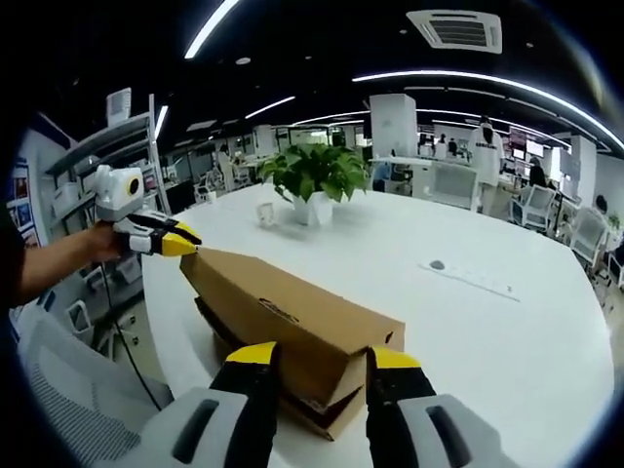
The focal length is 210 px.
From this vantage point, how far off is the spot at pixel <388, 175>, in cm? Estimated at 395.3 cm.
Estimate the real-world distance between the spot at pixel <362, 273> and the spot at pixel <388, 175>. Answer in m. Just about 4.054 m.
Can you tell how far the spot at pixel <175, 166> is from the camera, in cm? It's 477.6 cm away.
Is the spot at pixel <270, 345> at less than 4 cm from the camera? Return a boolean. False
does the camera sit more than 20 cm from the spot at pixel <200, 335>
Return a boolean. True
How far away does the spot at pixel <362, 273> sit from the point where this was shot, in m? It's 0.472 m away.
